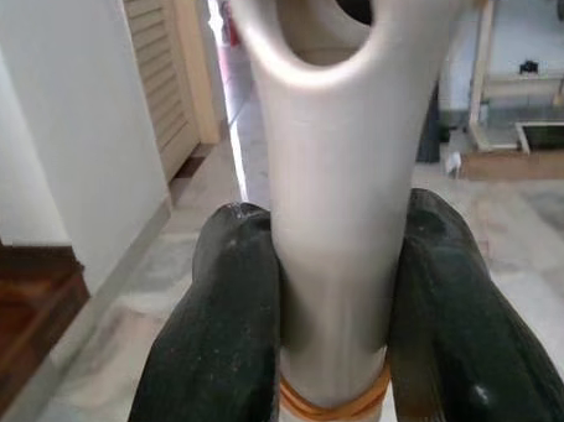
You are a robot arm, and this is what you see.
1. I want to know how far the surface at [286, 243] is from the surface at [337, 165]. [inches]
0.6
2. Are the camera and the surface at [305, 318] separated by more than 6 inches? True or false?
false
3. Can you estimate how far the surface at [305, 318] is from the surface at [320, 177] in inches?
1.0
